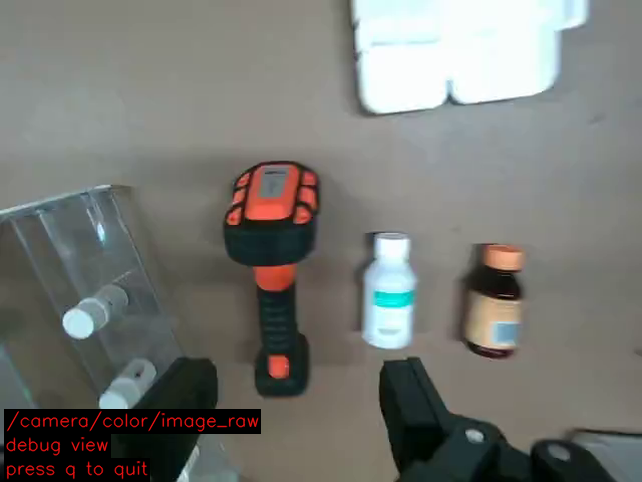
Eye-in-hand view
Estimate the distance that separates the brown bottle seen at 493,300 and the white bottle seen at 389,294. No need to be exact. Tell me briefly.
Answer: Around 9 cm, point to point.
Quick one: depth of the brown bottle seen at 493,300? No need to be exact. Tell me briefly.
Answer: It's 34 cm away.
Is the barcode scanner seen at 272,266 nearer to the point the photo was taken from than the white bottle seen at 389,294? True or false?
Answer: true
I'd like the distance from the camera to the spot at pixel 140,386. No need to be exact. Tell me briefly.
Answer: Looks like 37 cm.
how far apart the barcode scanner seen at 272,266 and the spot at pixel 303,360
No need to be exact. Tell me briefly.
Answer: I'd say 10 cm.
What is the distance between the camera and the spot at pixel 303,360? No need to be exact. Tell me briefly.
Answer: Approximately 33 cm.
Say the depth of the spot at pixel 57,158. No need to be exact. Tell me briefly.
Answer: The depth is 35 cm.
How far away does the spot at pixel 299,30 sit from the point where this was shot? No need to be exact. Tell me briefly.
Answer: Looks like 32 cm.
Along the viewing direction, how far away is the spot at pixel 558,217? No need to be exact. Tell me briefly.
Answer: It's 35 cm away.
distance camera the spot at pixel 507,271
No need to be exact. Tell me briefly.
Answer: About 34 cm.
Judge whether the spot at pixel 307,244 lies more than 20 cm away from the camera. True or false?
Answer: true
